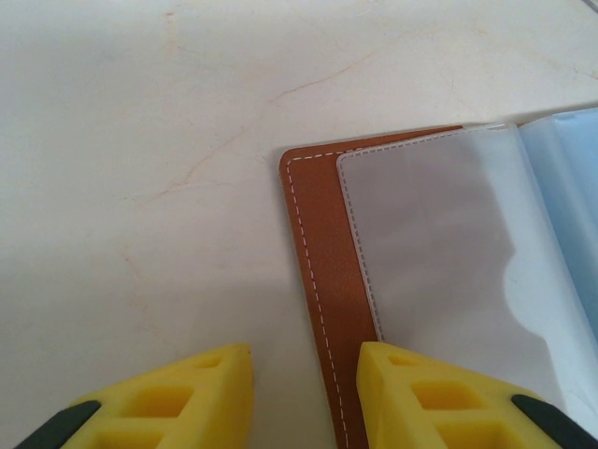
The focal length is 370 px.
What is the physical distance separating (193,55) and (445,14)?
0.290 feet

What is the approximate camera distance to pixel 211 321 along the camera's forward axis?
0.306 feet

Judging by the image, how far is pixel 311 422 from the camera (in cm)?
9.0

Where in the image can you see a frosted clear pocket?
[440, 243]

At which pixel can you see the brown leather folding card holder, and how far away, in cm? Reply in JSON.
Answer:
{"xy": [322, 253], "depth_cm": 10.1}

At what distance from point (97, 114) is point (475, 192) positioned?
114mm

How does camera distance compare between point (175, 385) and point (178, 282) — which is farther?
point (178, 282)

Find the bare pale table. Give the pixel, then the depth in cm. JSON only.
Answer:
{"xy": [140, 140], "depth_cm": 10.3}

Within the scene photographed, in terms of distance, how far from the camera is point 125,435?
0.189ft

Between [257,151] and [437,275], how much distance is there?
2.47 inches

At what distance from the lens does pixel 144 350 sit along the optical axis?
0.294 feet

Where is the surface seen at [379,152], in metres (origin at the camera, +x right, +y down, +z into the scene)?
(0.024, -0.022, 0.111)

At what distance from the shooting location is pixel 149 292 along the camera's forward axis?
0.306ft

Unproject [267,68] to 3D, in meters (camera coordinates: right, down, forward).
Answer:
(-0.010, -0.048, 0.114)

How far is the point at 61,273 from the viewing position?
92 millimetres

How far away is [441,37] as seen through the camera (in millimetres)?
126

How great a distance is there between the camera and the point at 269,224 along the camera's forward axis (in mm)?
102

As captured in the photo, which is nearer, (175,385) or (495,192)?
(175,385)

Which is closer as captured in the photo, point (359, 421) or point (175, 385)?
point (175, 385)

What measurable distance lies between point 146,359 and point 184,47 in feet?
0.297
